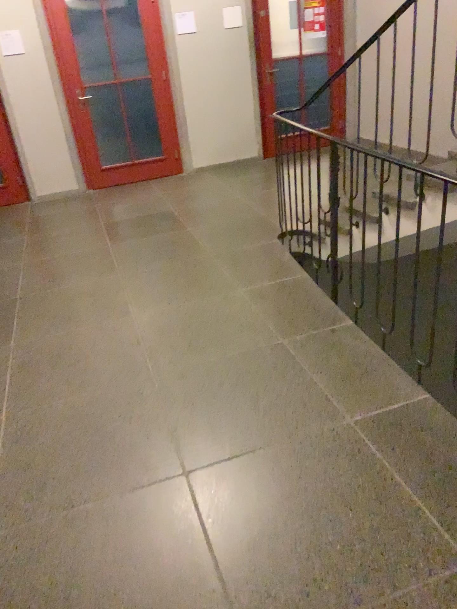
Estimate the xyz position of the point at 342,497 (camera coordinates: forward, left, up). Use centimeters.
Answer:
(171, -39, -67)

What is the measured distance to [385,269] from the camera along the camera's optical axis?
2.32m

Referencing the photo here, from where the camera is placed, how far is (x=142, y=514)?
173 centimetres

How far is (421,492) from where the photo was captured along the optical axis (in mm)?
1690

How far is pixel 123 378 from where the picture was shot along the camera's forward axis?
8.11 ft

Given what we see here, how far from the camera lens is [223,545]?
1.59 metres

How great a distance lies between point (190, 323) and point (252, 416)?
0.88 metres

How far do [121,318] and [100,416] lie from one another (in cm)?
87

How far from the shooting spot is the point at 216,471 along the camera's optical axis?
1.87 metres

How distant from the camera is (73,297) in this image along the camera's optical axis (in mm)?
3336

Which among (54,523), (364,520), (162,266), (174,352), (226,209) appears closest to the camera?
(364,520)

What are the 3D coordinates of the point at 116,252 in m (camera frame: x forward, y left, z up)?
(4.02, 0.88, 0.36)

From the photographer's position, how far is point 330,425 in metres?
2.02

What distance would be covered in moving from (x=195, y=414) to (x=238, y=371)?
345 mm

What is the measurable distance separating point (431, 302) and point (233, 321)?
1.12 m

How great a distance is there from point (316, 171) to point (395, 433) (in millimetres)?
1677

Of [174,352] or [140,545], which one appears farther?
[174,352]

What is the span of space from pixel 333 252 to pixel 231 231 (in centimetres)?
161

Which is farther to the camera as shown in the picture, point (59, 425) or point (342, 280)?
point (342, 280)

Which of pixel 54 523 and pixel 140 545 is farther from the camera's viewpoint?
pixel 54 523

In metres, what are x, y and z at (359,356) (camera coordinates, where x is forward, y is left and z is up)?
(2.41, -0.63, -0.28)

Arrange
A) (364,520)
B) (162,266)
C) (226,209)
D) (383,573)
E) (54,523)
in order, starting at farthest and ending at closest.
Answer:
1. (226,209)
2. (162,266)
3. (54,523)
4. (364,520)
5. (383,573)

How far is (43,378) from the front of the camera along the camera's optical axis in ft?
8.35
